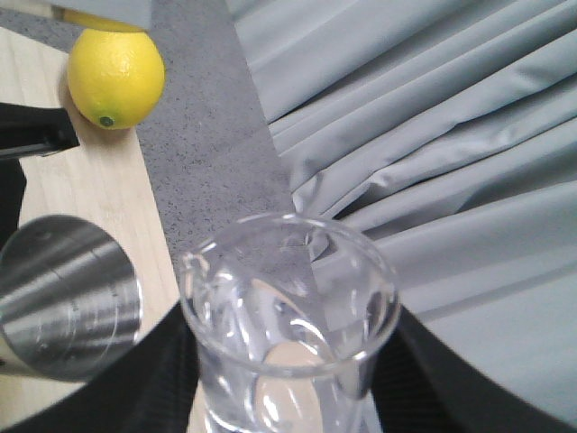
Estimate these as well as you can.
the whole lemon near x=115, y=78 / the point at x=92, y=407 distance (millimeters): 266
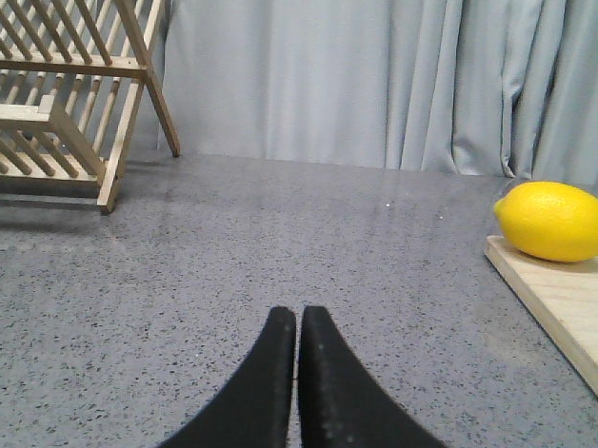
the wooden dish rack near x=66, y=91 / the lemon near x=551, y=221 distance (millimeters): 536
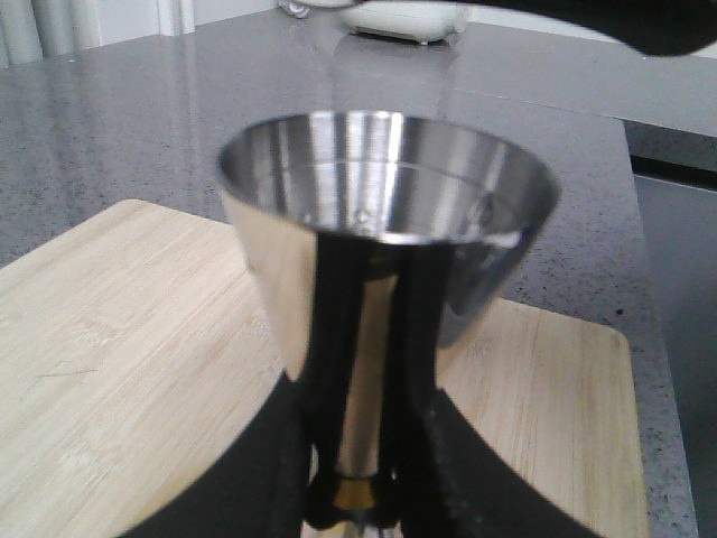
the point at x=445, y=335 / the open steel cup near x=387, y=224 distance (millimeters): 52
